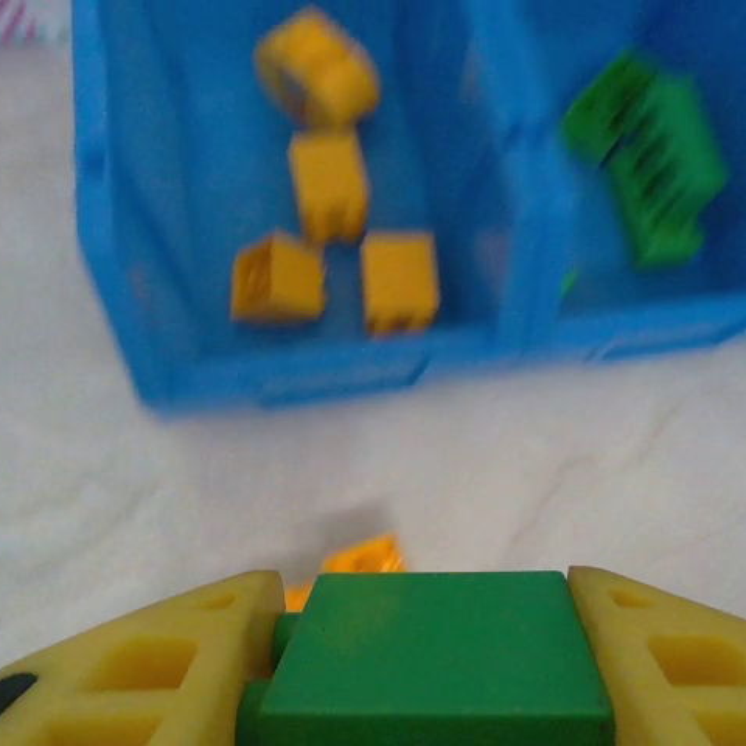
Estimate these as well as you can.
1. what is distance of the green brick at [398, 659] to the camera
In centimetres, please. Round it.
7
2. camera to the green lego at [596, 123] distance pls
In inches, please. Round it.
13
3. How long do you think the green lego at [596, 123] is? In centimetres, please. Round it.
7
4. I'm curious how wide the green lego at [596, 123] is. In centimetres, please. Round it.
3
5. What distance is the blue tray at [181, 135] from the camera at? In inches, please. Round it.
12
